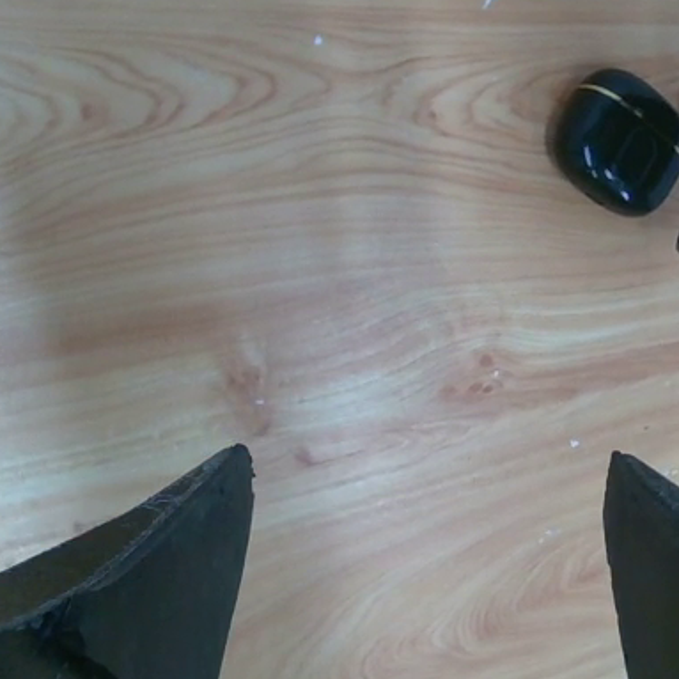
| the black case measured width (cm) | 5.2 |
